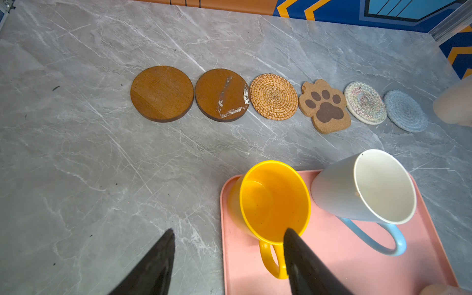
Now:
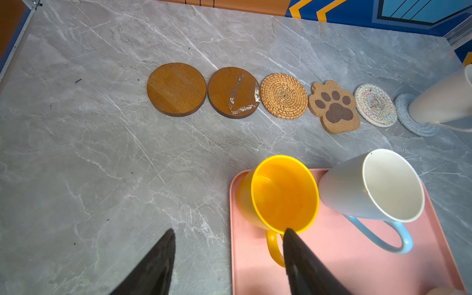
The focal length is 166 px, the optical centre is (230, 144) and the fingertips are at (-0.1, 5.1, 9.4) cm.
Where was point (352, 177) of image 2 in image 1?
[344, 179]
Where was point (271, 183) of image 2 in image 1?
[262, 188]
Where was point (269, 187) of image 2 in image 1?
[260, 192]
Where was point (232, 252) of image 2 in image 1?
[224, 262]
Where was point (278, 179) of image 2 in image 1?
[269, 184]
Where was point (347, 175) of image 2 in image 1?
[339, 176]
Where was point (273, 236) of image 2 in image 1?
[265, 243]
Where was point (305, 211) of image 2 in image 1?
[297, 217]
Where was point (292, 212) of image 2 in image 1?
[285, 217]
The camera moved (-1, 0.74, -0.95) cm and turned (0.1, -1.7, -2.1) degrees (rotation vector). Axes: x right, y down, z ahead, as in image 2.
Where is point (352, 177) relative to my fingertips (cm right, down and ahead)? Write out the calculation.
Match in image 1: (344, 179)
Lens distortion: small
With the camera's turn undone = (344, 179) rotated by (-0.1, 1.7, 2.1) degrees = (350, 184)
Disparity in y = 184 − 177 = 7 px, too small to triangulate
Depth by eye ≈ 21.6 cm
Right of the camera ≈ 16.0 cm
Down from the camera ≈ 4.1 cm
Offset = (right, down, depth) − fingertips = (16.0, 4.1, 21.6) − (-0.1, 5.1, 9.4) = (16.1, -1.0, 12.2) cm
Between the fingers? no
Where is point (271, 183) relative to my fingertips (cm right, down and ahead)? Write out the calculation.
Match in image 1: (262, 188)
Lens distortion: small
With the camera's turn undone = (262, 188) rotated by (-0.1, 1.7, 2.1) degrees = (265, 190)
Disparity in y = 190 − 183 = 7 px, too small to triangulate
Depth by eye ≈ 27.7 cm
Right of the camera ≈ 6.8 cm
Down from the camera ≈ 6.2 cm
Offset = (right, down, depth) − fingertips = (6.8, 6.2, 27.7) − (-0.1, 5.1, 9.4) = (6.9, 1.1, 18.3) cm
Between the fingers? no
